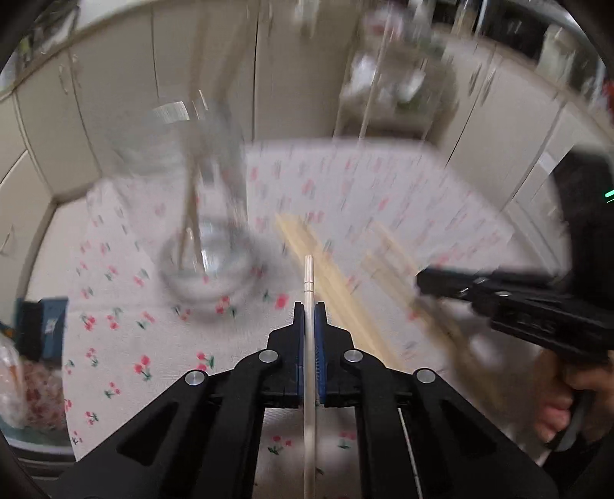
> Find a single wooden chopstick and give the pixel.
(309, 281)
> Estimate the distance that separates the spot at (261, 126) and the cherry-print tablecloth @ (384, 184). Answer in meters. Digits only.
0.80
> The spot at (141, 376) — depth (meters)? Digits only.
0.11
> Which is closest to the camera between the spot at (446, 303) and the spot at (325, 416)?
spot at (325, 416)
